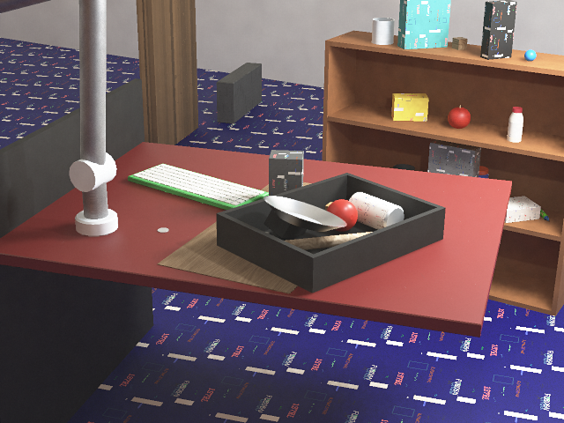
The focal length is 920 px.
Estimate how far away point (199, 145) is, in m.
4.628
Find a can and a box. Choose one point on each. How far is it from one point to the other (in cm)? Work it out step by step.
Can: at (375, 211), depth ≈ 204.0 cm
Box: at (285, 171), depth ≈ 214.9 cm
Gap in the image plane ≈ 22.1 cm
Depth gap = 214.9 − 204.0 = 10.9 cm
Total distance = √(gap in the image plane² + depth gap²) = √(22.1² + 10.9²) = 24.6 cm
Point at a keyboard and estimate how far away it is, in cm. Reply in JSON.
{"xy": [196, 187], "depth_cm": 228.1}
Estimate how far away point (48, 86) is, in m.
5.696
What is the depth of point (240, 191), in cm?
225.5
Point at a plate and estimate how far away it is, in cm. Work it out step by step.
Pixel: (304, 213)
Edge pixels: (267, 203), (339, 227)
Apparent span = √((339 − 267)² + (227 − 203)²) = 76 px
Actual span ≈ 16.1 cm
Distance = focal length × actual span / apparent span = 920 × 16.1 / 76 = 194.9 cm
